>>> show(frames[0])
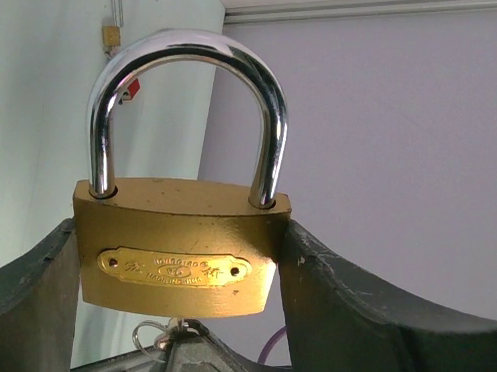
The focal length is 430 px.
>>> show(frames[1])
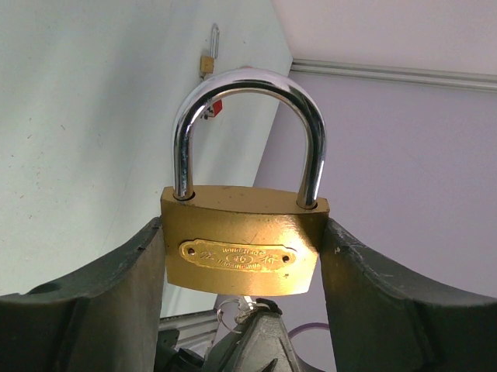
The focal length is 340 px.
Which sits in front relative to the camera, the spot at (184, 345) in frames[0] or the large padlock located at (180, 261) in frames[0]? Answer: the large padlock located at (180, 261) in frames[0]
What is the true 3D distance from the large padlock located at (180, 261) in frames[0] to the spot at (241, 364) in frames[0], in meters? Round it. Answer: 0.12 m
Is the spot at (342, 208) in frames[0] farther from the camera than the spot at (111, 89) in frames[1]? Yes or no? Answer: yes
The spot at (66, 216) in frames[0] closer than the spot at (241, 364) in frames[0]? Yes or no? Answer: no
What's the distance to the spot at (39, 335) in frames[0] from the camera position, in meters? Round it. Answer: 0.08 m
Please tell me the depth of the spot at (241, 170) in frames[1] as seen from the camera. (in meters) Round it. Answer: 0.79 m
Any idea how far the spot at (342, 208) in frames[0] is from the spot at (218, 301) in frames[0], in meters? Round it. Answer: 0.72 m
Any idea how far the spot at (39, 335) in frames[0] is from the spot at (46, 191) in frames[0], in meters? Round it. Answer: 0.44 m
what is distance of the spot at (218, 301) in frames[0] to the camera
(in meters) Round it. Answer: 0.15 m
